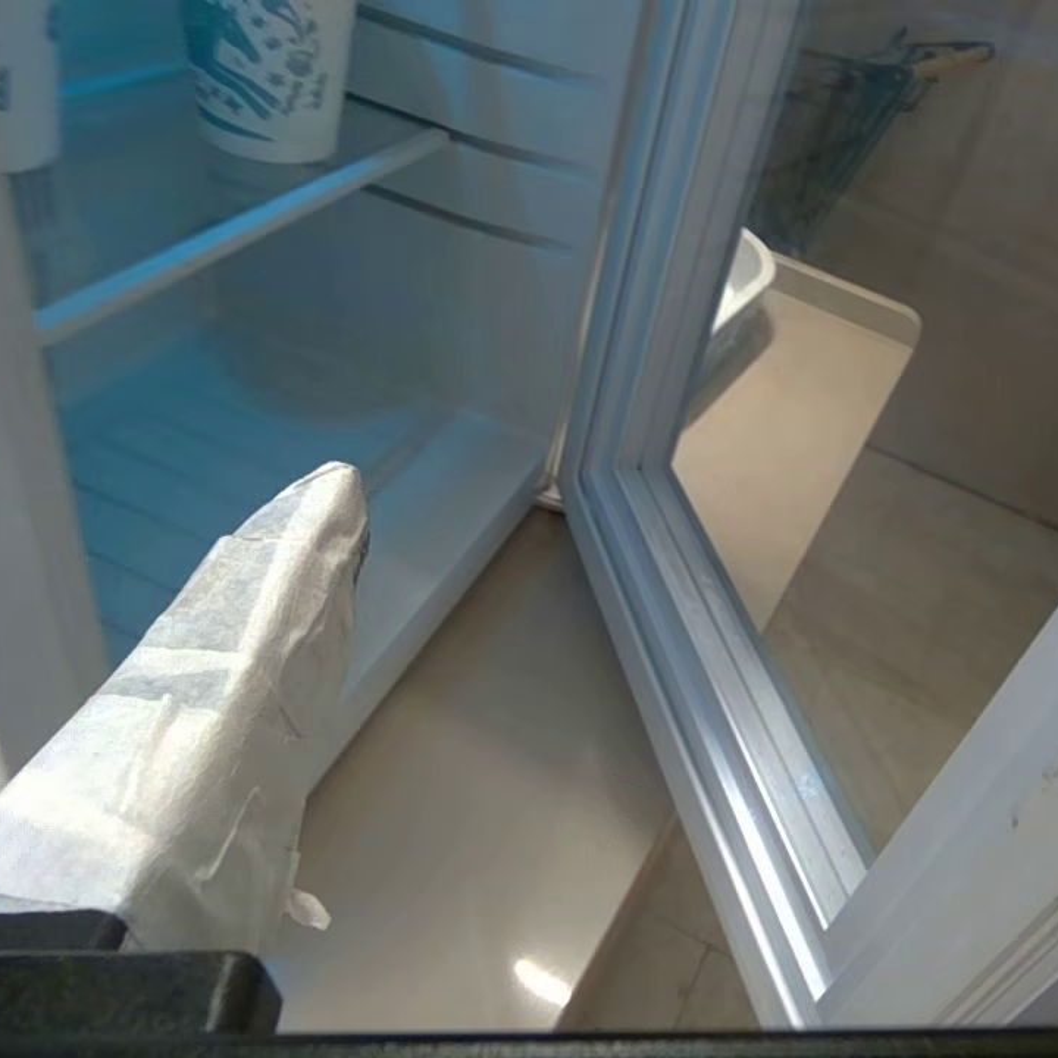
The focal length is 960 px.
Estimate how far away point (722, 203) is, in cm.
43.3
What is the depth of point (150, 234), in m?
0.37
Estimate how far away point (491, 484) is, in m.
0.53
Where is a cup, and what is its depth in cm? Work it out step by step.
Position in the image: (269, 74)
Edge pixels: (194, 82), (346, 82)
Apparent size = 346 - 194 = 152 px
Real size ~ 5.5 cm
Depth = focal length * real size / apparent size = 960 * 5.5 / 152 = 34.7 cm
